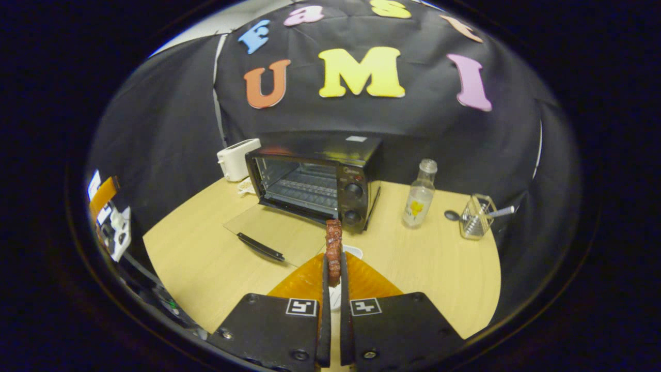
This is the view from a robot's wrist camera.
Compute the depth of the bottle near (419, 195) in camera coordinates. The camera is 0.349 m from the bottle near (419, 195).
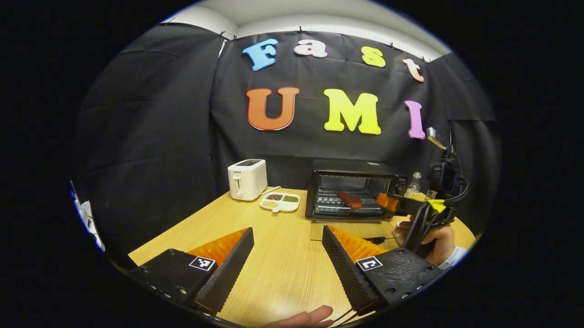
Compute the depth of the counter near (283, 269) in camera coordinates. The camera is 0.245 m from the counter near (283, 269).
